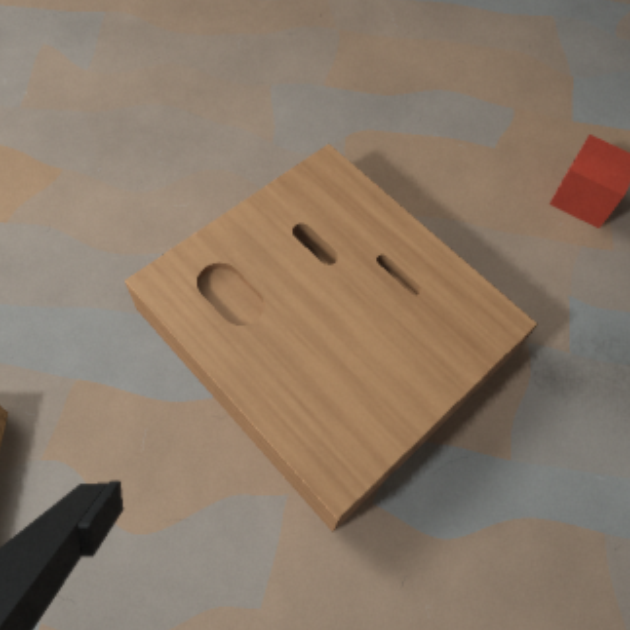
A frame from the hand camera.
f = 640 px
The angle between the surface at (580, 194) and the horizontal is 90°.
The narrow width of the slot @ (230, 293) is 1.9 centimeters.
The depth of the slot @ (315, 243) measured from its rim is 1.5 centimeters.
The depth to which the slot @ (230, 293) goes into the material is 0.5 centimeters.
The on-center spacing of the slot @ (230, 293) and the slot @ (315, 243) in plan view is 4.6 centimeters.
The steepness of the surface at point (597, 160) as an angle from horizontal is 0°.
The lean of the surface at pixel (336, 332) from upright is 90°.
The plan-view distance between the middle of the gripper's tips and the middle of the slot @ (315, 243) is 13.7 centimeters.
